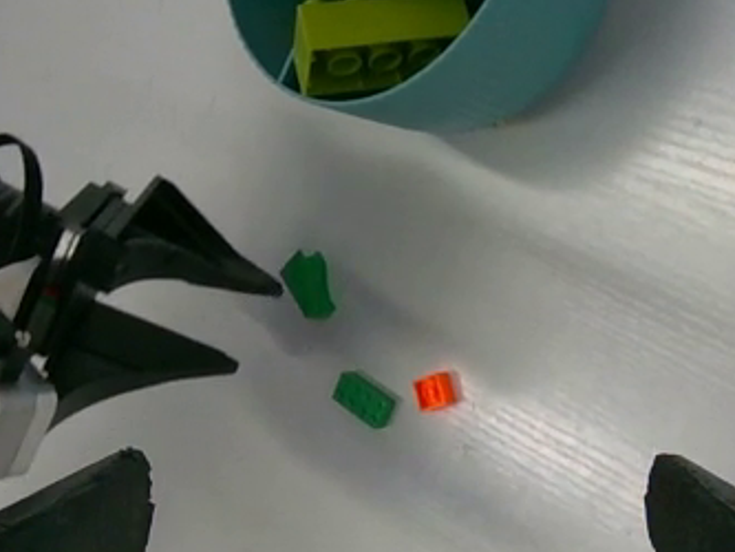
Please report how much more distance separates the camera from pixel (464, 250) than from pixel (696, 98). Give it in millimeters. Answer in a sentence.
Pixel (464, 250) is farther by 65 mm.
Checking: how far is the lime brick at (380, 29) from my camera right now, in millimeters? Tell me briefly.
326 mm or so.
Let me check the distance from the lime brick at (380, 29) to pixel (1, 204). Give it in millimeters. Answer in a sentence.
They're about 172 mm apart.
